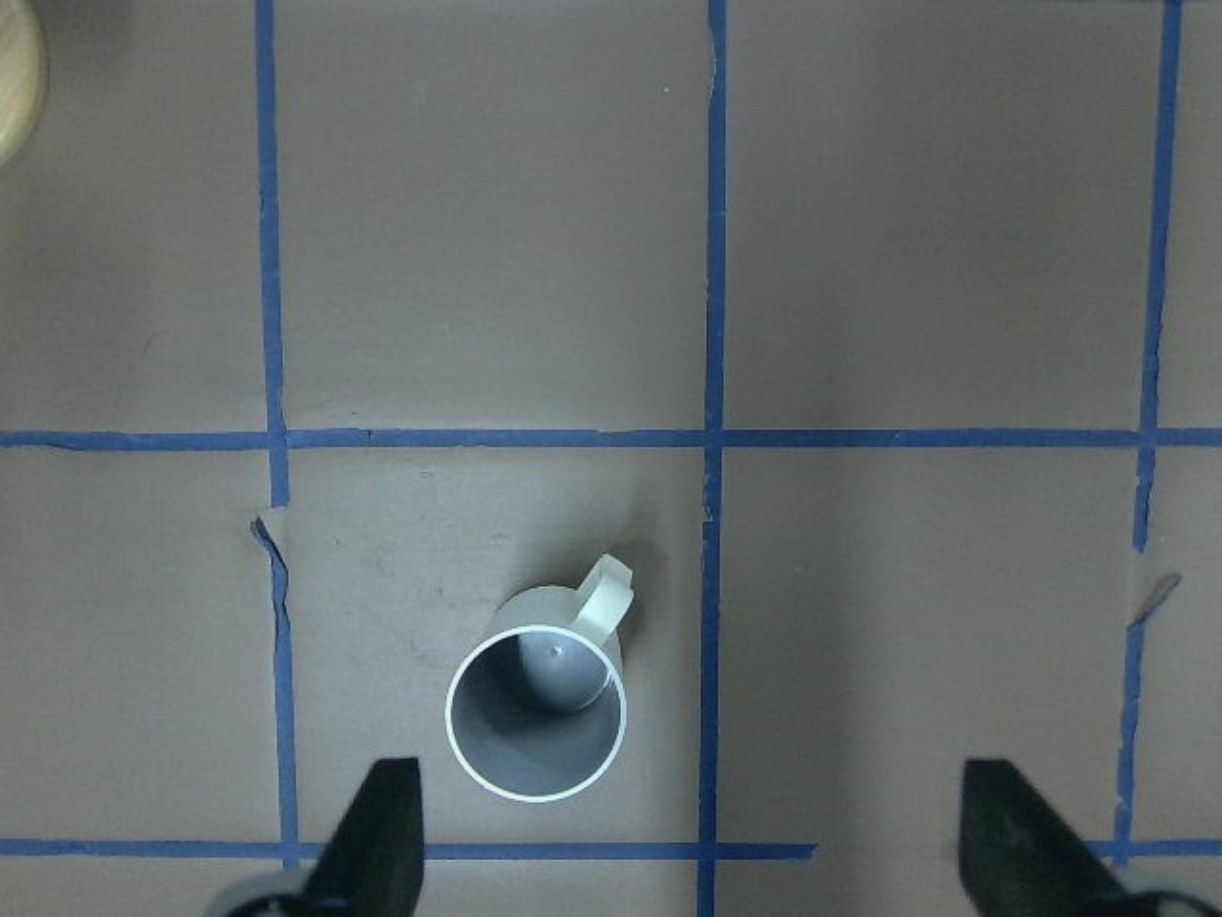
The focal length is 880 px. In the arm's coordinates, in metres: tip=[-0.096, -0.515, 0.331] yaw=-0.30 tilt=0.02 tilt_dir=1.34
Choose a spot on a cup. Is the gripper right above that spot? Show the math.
Cup: pixel (537, 702)
Going straight down, the gripper lands at: (640, 515)
Error right in the image ≈ -0.060 m
Error up in the image ≈ -0.105 m
Image right, in the arm's axes = (cos(yaw), sin(yaw)) = (cos(-0.30), sin(-0.30)) = (0.955, -0.296)
Image up, in the arm's axes = (-sin(yaw), cos(yaw)) = (0.296, 0.955)
Move = error right × image right + error up × image up = -0.060 × (0.955, -0.296) + (-0.105) × (0.296, 0.955) = (-0.088, -0.083) m
Goal = tip + move = (-0.096, -0.515) + (-0.088, -0.083) = (-0.184, -0.598) m
Length of the move = √((-0.088)² + (-0.083)²) = 0.121 m
Lined up (within 0.02 m)? 0.121 ≥ 0.02, so no
